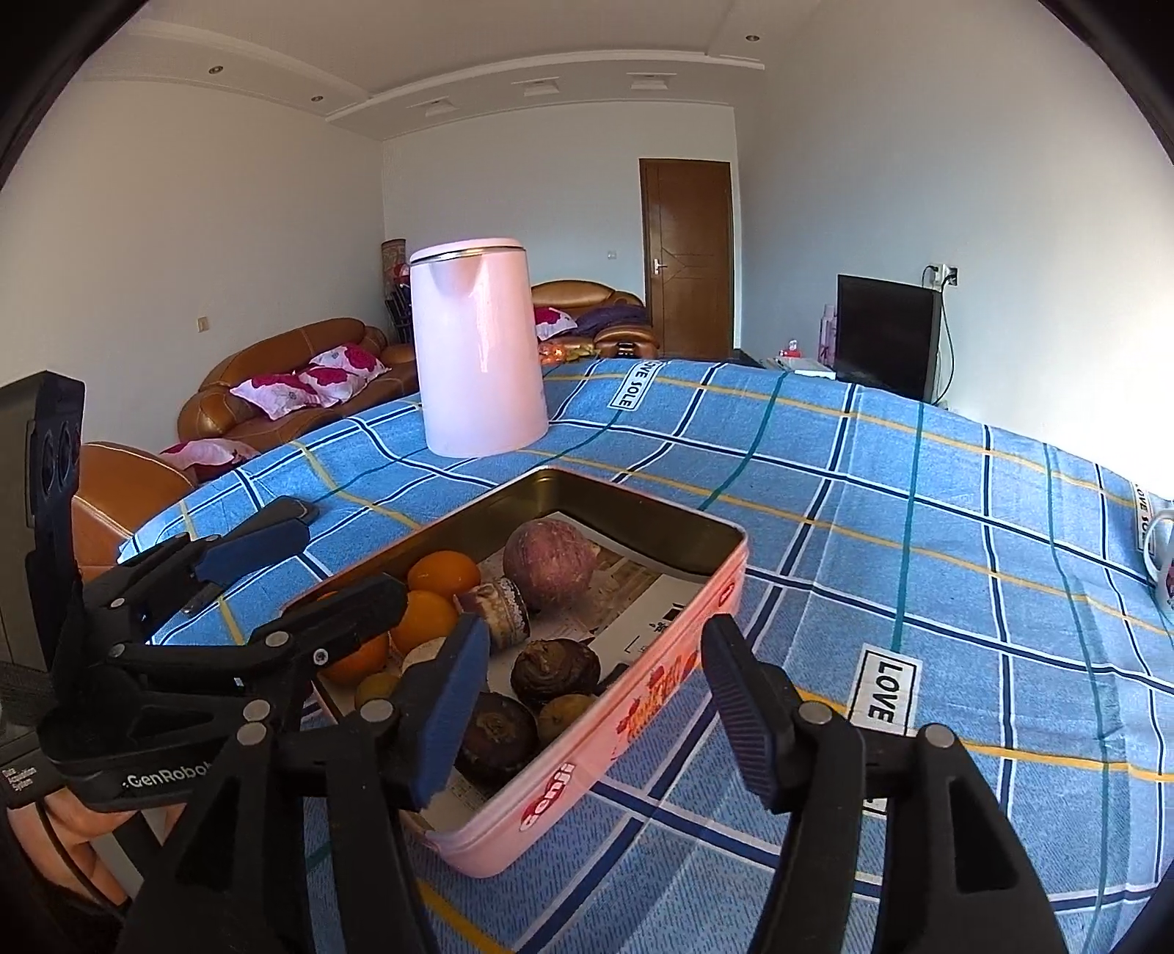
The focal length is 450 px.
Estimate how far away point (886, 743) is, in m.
0.065
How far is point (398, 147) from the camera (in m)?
3.109
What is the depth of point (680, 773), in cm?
15.2
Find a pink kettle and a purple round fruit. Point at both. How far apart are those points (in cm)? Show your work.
Pink kettle: at (478, 352), depth ≈ 40.0 cm
Purple round fruit: at (551, 565), depth ≈ 21.6 cm
Gap across the image ≈ 19.5 cm
Depth gap = 40.0 - 21.6 = 18.4 cm
Total distance = √(gap across the image² + depth gap²) = √(19.5² + 18.4²) = 26.8 cm
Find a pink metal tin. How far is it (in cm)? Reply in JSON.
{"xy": [660, 660], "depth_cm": 16.3}
